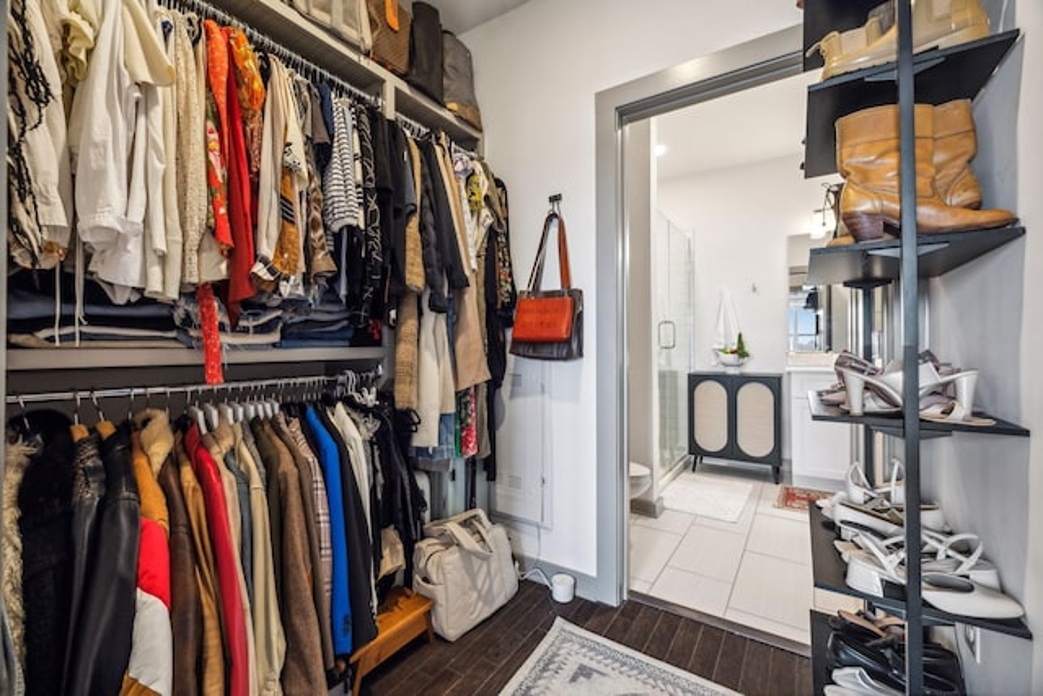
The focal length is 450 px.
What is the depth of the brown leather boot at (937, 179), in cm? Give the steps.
Endpoints: (840, 217), (1016, 217)
True size: about 33.6 cm
Size in the image = 1016 - 840 = 176 px
Depth = focal length * true size / size in the image = 450 * 33.6 / 176 = 85.9 cm
